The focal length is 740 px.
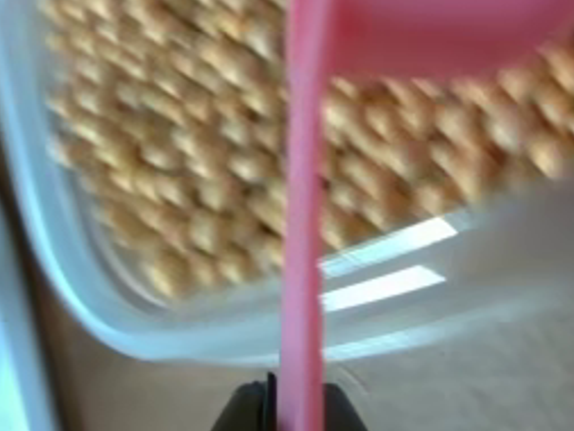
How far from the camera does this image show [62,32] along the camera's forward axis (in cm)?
16.1

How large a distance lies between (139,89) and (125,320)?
4.8 cm

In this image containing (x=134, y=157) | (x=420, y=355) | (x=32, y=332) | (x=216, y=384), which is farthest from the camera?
(x=32, y=332)

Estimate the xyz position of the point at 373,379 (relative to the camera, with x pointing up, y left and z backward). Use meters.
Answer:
(-0.043, -0.023, -0.197)

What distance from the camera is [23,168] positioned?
0.16 metres

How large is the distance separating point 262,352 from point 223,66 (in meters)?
0.06

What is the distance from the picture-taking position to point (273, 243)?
13.7cm

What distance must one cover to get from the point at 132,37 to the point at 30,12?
0.03m

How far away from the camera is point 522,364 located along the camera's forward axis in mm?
164

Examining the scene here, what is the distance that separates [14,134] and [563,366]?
0.422 ft

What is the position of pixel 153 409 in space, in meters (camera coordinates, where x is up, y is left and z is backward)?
(-0.070, 0.049, -0.276)

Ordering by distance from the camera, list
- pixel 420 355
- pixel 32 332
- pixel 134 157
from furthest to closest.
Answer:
pixel 32 332, pixel 420 355, pixel 134 157

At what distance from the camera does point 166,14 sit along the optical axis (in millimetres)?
150

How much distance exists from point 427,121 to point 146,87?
0.208 ft

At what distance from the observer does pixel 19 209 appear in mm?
331

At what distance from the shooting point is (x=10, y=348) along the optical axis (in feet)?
1.03

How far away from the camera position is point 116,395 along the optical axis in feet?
0.96

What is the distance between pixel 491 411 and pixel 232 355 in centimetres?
7.4

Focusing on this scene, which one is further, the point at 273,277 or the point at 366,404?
the point at 366,404

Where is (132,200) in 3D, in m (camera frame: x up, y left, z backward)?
(0.003, 0.032, -0.154)

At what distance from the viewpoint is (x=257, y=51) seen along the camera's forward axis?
144mm

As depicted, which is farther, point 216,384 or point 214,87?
point 216,384
